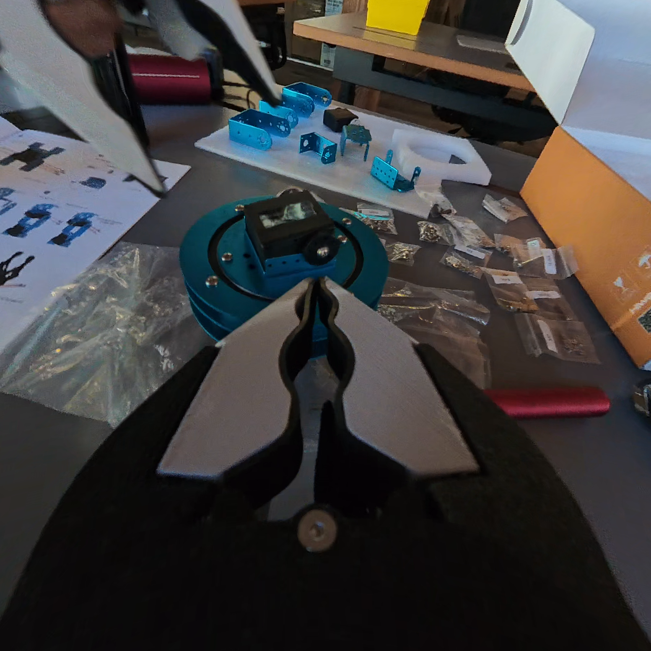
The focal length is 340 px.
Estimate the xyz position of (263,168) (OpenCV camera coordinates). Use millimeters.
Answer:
(-77, -196, 413)

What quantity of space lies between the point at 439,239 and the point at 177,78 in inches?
17.69

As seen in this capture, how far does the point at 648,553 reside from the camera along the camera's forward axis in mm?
184

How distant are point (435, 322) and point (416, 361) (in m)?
0.197

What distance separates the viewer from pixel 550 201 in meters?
0.387

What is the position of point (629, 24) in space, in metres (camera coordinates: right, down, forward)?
(0.481, -0.477, 0.526)

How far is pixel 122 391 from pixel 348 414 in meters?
0.184

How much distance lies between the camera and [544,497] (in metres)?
0.061

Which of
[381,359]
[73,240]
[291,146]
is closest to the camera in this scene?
[381,359]

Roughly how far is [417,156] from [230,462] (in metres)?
0.466

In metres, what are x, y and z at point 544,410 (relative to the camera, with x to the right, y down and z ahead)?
(0.139, 0.054, 0.218)

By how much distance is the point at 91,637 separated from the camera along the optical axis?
0.042 meters

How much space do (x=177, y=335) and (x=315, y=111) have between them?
494 mm

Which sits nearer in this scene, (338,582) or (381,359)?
(338,582)

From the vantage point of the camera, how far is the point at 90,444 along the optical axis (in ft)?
0.607

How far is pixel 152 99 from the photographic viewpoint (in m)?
0.494

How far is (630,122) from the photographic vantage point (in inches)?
16.48

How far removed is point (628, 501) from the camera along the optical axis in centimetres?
20.1

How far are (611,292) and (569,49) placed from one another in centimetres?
31.2

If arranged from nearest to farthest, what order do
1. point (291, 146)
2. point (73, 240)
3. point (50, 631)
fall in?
1. point (50, 631)
2. point (73, 240)
3. point (291, 146)

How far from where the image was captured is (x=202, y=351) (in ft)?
0.306

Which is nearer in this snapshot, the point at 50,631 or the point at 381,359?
the point at 50,631
